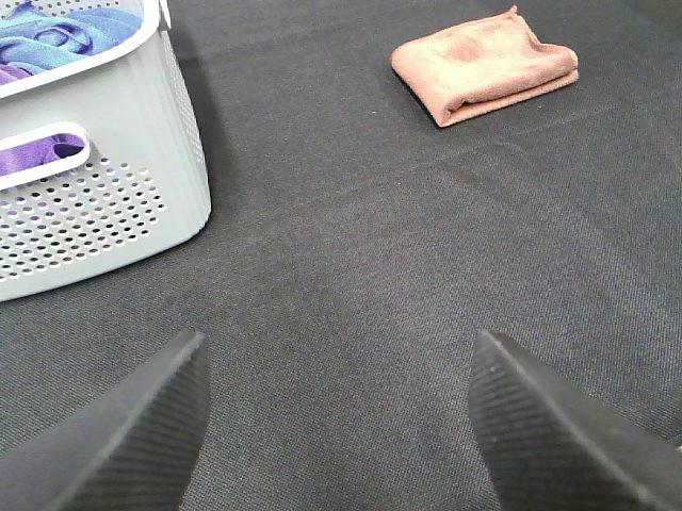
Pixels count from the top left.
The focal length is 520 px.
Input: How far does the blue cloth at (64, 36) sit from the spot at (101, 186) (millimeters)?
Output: 221
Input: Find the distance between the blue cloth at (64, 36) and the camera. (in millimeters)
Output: 503
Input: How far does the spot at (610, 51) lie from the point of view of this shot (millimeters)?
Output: 622
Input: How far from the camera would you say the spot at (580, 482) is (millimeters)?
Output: 73
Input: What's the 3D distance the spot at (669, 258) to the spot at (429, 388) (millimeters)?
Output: 229
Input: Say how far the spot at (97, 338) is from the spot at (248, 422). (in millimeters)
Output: 143
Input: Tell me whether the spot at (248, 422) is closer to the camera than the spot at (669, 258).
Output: Yes.
